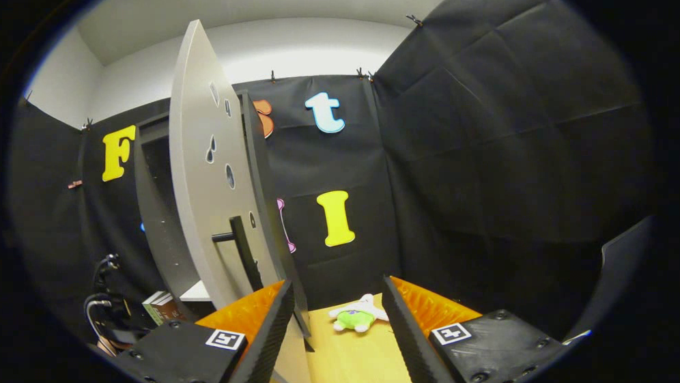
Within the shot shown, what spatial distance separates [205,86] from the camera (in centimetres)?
23.0

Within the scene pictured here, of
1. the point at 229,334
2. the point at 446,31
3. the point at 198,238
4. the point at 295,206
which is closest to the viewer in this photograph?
the point at 229,334

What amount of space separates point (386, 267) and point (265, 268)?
33.78 inches

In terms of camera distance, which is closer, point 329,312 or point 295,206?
point 329,312

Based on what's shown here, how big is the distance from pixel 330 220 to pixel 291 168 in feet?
1.076

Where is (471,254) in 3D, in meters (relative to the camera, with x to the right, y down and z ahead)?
(0.505, 0.280, 0.703)

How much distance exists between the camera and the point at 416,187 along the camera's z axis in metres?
0.979

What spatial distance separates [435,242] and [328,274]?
1.750 ft

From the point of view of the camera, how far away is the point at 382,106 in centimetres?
112.6

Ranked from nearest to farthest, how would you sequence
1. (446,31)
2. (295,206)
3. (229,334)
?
(229,334) → (446,31) → (295,206)

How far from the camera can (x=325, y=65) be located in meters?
1.146

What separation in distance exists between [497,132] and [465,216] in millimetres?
363

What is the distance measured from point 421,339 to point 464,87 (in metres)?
0.820

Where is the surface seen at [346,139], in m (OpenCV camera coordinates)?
(0.035, -0.301, 1.092)

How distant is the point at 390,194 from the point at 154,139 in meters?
1.063

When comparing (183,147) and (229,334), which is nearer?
(229,334)

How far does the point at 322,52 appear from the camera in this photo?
3.792 feet

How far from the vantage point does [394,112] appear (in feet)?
3.375

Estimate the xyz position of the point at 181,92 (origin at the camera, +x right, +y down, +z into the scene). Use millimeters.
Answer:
(-160, -112, 157)

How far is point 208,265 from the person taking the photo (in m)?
0.163

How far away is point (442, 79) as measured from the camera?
0.681 meters

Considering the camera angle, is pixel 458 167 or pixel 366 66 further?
pixel 366 66

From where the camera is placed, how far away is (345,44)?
3.983ft
